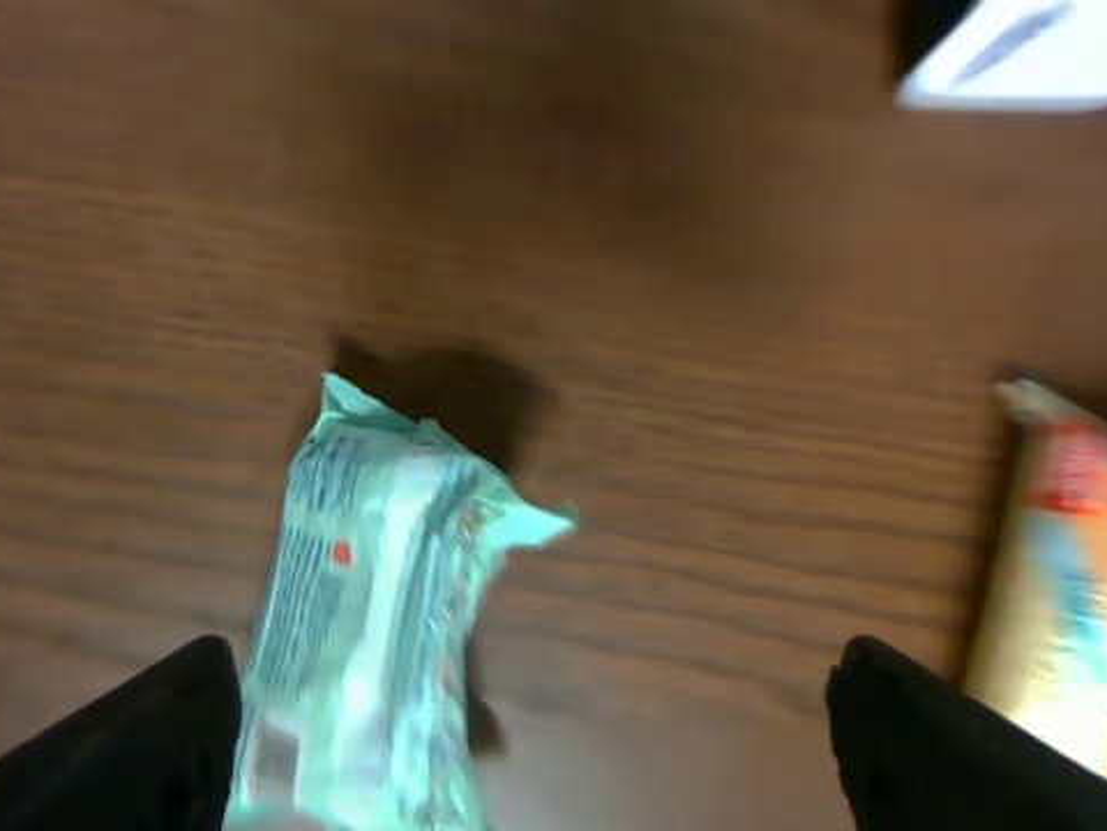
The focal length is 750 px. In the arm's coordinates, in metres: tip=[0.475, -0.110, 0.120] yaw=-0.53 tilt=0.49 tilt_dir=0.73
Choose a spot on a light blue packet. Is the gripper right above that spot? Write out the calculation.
Light blue packet: pixel (409, 518)
Going straight down, the gripper lands at: (457, 539)
Offset right in the image ≈ -0.014 m
Offset up in the image ≈ 0.012 m
Image right, in the arm's axes = (cos(yaw), sin(yaw)) = (cos(-0.53), sin(-0.53)) = (0.863, -0.506)
Image up, in the arm's axes = (-sin(yaw), cos(yaw)) = (0.506, 0.863)
Move = offset right × image right + offset up × image up = -0.014 × (0.863, -0.506) + 0.012 × (0.506, 0.863) = (-0.006, 0.017) m
Target = tip + move = (0.475, -0.110) + (-0.006, 0.017) = (0.469, -0.093) m
Length of the move = √((-0.006)² + 0.017²) = 0.018 m
Lined up (within 0.02 m)? 0.018 < 0.02, so yes
